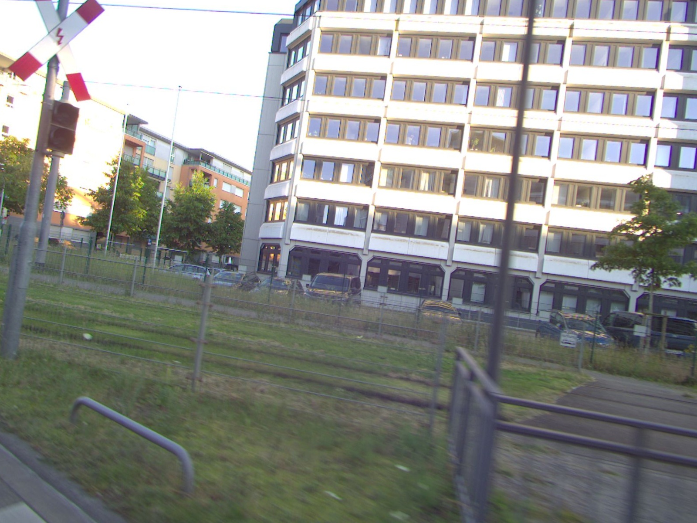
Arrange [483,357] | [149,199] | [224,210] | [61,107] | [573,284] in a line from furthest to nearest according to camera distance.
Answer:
[224,210] > [149,199] > [573,284] > [483,357] > [61,107]

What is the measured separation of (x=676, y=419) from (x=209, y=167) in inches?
2613

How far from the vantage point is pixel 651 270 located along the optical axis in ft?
45.7

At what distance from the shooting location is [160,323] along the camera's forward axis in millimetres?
8865

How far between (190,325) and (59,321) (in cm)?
235

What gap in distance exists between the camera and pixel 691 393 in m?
10.7

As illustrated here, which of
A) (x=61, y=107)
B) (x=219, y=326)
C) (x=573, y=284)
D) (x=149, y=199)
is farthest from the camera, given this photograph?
(x=149, y=199)

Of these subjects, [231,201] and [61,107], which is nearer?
[61,107]

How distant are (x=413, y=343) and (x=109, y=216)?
25191 millimetres

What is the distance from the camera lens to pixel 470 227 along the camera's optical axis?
31.0m

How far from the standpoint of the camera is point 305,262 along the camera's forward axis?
32.4 meters

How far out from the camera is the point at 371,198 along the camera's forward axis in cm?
3171

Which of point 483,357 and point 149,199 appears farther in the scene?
point 149,199

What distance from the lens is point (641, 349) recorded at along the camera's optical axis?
13887 mm

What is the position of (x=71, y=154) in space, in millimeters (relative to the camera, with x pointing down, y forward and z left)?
(-1183, 4894, 3189)

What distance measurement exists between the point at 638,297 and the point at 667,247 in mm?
17366

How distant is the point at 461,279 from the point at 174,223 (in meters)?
22.1

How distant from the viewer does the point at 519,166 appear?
3.12 meters

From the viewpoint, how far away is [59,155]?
4866 mm

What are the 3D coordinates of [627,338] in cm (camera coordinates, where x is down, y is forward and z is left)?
(239, 1404, -898)

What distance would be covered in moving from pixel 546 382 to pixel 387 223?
23.5 meters

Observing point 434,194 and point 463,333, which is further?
point 434,194

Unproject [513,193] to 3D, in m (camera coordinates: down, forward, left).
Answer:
(-0.47, 3.12, -1.18)
